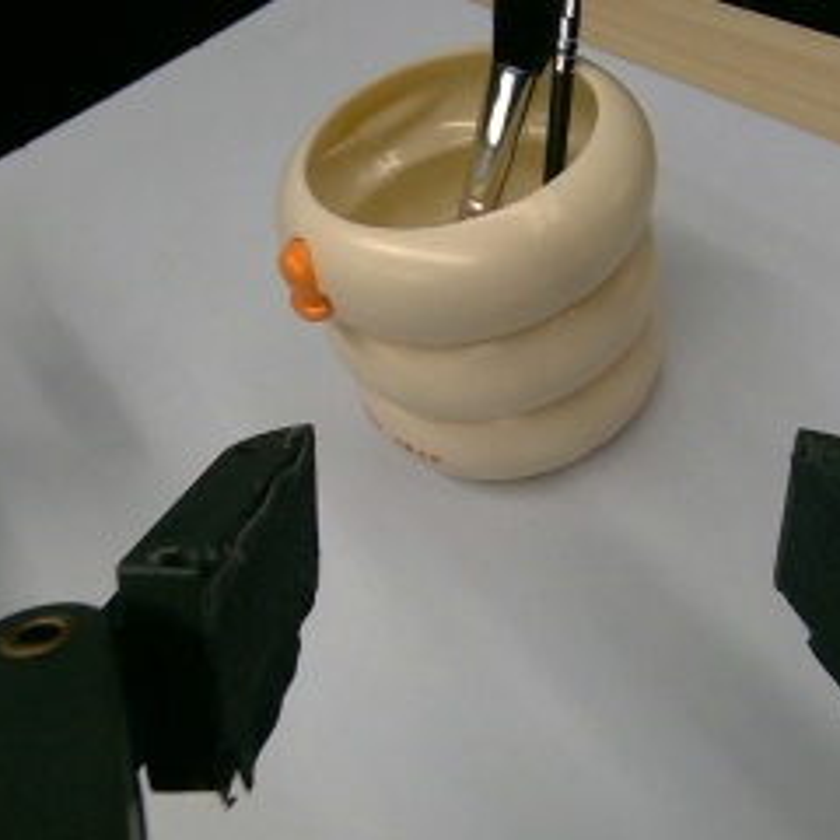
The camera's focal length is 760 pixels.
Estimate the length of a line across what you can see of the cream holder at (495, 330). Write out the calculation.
True size ≈ 12.6 cm
Opposite edges: (461, 54), (477, 477)
Size in the image = √((477 - 461)² + (477 - 54)²) = 423 px
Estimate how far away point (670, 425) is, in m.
0.245
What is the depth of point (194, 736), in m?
0.069
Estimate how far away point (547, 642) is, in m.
0.214
